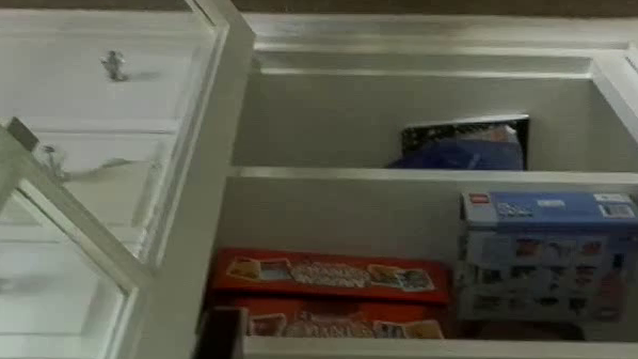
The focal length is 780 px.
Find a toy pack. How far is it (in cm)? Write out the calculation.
Position in the image: (552, 245)
Edge pixels: (459, 255), (637, 257)
Size in the image = √((637 − 459)² + (257 − 255)²) = 178 px
Actual size ≈ 19.9 cm
Depth = focal length × actual size / size in the image = 780 × 19.9 / 178 = 87.2 cm
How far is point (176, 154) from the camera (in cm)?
74.0
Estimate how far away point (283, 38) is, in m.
1.169
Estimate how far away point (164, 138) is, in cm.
86.0
